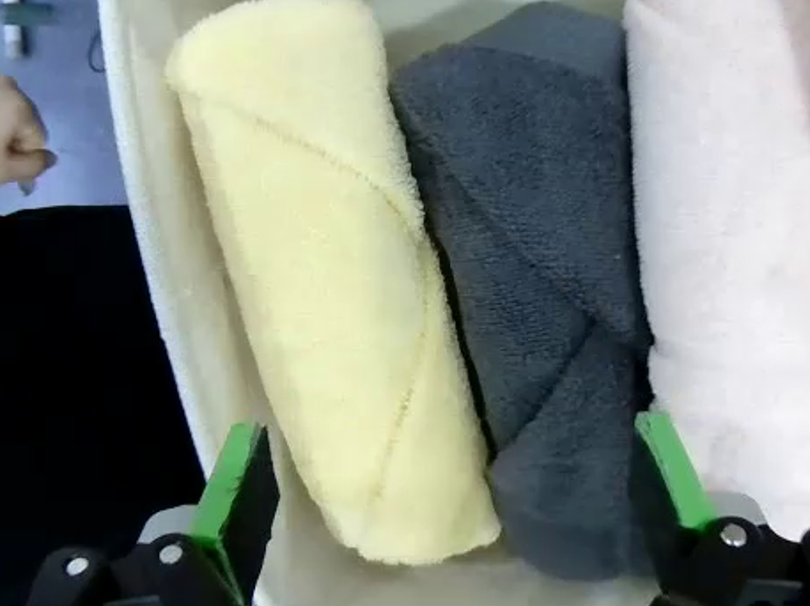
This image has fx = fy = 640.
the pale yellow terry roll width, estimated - 6.5 cm
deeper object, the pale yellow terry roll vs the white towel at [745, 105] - the pale yellow terry roll
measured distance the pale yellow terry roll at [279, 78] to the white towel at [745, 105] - 13.0 cm
